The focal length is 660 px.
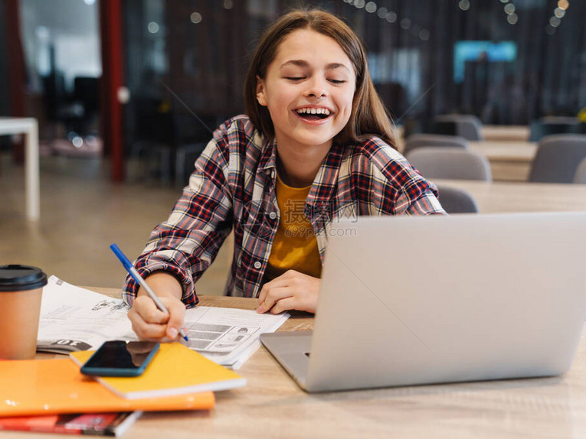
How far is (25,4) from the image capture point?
36.2 feet

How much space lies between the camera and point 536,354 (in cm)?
91

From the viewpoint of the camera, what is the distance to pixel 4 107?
10.2 m

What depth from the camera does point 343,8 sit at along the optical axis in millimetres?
8338

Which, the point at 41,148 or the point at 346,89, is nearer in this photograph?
the point at 346,89

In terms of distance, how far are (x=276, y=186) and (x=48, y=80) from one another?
10.3 meters

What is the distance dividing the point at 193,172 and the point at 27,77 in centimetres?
1033

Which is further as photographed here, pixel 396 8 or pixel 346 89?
pixel 396 8

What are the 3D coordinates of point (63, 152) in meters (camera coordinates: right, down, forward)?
(-3.70, -1.08, 10.61)

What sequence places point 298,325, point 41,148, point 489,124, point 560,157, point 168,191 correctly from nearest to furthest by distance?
point 298,325, point 560,157, point 168,191, point 489,124, point 41,148

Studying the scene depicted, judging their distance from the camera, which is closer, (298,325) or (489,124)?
(298,325)

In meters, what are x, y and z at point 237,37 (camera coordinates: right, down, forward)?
(-0.69, -2.25, 8.08)

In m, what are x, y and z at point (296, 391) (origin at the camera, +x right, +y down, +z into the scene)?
(0.01, 0.23, 0.88)

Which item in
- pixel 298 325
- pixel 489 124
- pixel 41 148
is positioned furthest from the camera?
pixel 41 148

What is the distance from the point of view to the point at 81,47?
37.7 feet

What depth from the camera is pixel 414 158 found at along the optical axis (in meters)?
2.90

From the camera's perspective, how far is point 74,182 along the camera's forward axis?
7839mm

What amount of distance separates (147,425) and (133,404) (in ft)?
0.11

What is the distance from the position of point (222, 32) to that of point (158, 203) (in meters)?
2.66

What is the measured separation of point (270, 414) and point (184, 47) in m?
7.89

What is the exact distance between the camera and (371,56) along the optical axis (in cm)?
875

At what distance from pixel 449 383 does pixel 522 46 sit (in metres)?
8.35

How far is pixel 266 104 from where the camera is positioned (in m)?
1.60
